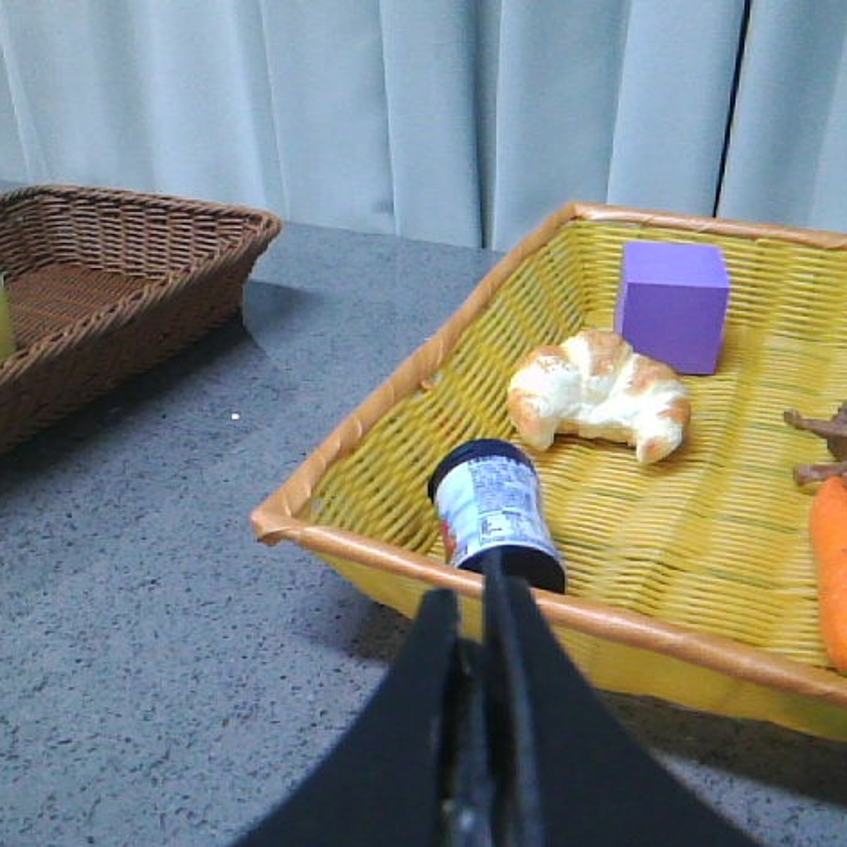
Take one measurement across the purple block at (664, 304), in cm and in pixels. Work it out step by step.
Physical size: about 6.3 cm
Edge pixels: (619, 298), (726, 313)
Size in the image = sqrt((726 - 619)^2 + (313 - 298)^2) = 108 px
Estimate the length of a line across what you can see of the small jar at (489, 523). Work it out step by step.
Physical size: about 4.2 cm
Edge pixels: (442, 537), (541, 509)
Size in the image = sqrt((541 - 442)^2 + (537 - 509)^2) = 103 px
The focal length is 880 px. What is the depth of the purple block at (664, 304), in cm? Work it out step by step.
Depth = focal length * physical size / size in the image = 880 * 6.3 / 108 = 51.3 cm
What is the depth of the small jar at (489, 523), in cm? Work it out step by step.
Depth = focal length * physical size / size in the image = 880 * 4.2 / 103 = 35.9 cm
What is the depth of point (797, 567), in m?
0.400
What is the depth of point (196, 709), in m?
0.333
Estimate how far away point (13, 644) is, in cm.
36.1
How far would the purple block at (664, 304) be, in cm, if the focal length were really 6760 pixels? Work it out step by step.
Depth = focal length * physical size / size in the image = 6760 * 6.3 / 108 = 394.3 cm
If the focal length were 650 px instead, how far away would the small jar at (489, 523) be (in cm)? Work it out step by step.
Depth = focal length * physical size / size in the image = 650 * 4.2 / 103 = 26.5 cm
